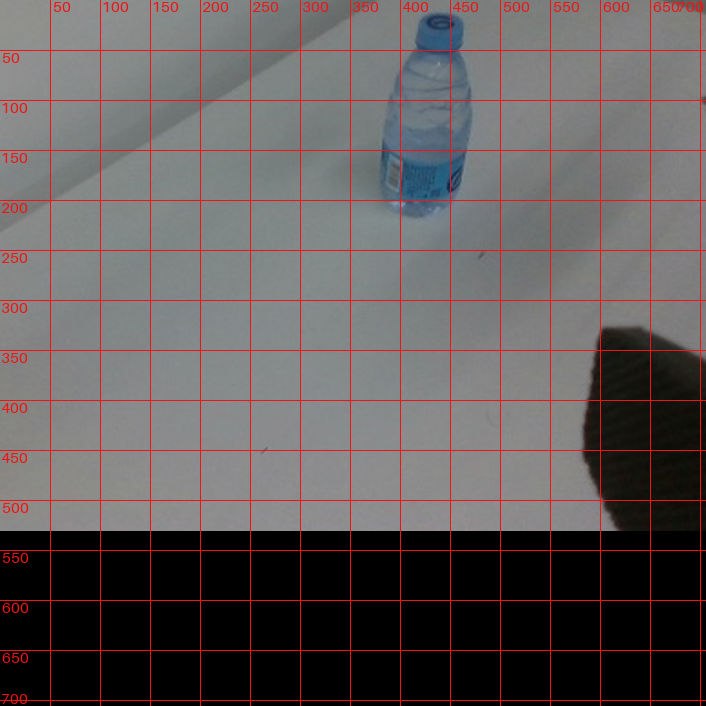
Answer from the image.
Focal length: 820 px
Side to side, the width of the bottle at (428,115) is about 6.2 cm.
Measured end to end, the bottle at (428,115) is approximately 15.7 cm.
